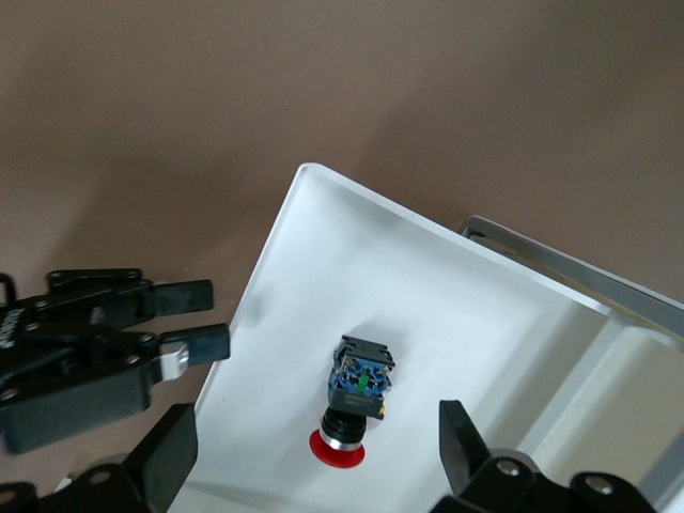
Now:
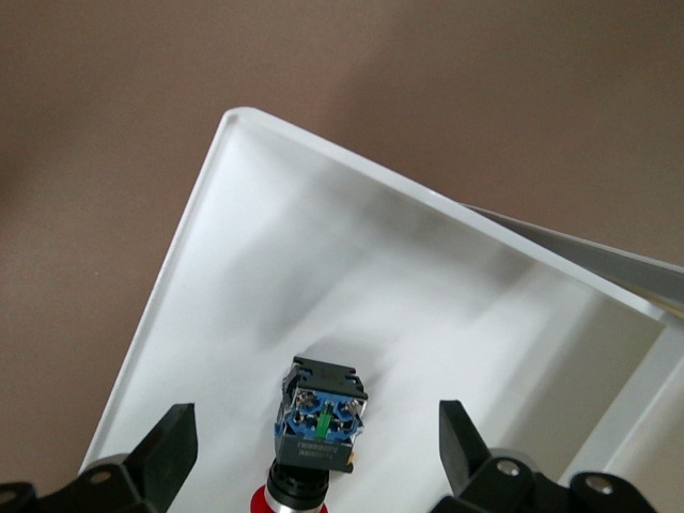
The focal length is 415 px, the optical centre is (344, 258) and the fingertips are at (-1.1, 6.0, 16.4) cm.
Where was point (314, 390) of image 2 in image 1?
[357, 357]
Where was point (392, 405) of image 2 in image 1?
[414, 372]
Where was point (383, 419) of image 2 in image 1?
[407, 384]
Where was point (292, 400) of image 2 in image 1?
[341, 364]
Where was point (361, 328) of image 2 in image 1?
[393, 316]
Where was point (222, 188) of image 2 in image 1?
[296, 216]
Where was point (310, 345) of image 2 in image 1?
[354, 327]
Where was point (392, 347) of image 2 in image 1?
[416, 331]
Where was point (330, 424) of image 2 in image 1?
[368, 383]
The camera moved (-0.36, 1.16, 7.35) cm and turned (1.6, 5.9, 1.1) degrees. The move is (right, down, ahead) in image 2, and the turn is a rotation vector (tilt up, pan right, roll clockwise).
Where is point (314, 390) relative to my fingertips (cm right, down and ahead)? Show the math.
In image 1: (357, 357)
Lens distortion: small
With the camera's turn undone = (357, 357) rotated by (-1.6, -5.9, -1.1) degrees = (316, 370)
Parallax in y = 370 − 390 = -20 px
Pixels from centre = 370 − 258 = 112 px
Depth = (focal length × move down − pixels from centre × move ahead) ÷ parallax = (415 × 1.16 − 112 × 7.35) ÷ (-20) = (481.4 − 823.2) ÷ (-20) = -341.8 ÷ (-20) = 17.1 cm
Right of the camera = (x − centre x) × depth ÷ focal length = (314 − 344) × 17.1 ÷ 415 = -1.2 cm
Down from the camera = (y − centre y) × depth ÷ focal length = (390 − 258) × 17.1 ÷ 415 = 5.4 cm
Offset = (right, down, depth) − fingertips = (-1.2, 5.4, 17.1) − (-1.1, 6.0, 16.4) = (-0.1, -0.6, 0.7) cm
Would the fingertips close on that exact spot? maybe
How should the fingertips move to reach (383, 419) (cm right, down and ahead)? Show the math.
In image 1: (407, 384)
Lens distortion: small
With the camera's turn undone = (407, 384) rotated by (-1.6, -5.9, -1.1) degrees = (367, 395)
Parallax in y = 395 − 419 = -24 px
Pixels from centre = 395 − 258 = 137 px
Depth = (focal length × move down − pixels from centre × move ahead) ÷ parallax = (415 × 1.16 − 137 × 7.35) ÷ (-24) = (481.4 − 1006.95) ÷ (-24) = -525.55 ÷ (-24) = 21.9 cm
Right of the camera = (x − centre x) × depth ÷ focal length = (383 − 344) × 21.9 ÷ 415 = 2.1 cm
Down from the camera = (y − centre y) × depth ÷ focal length = (419 − 258) × 21.9 ÷ 415 = 8.5 cm
Offset = (right, down, depth) − fingertips = (2.1, 8.5, 21.9) − (-1.1, 6.0, 16.4) = (3.2, 2.5, 5.5) cm
Would the fingertips close on that exact spot? no
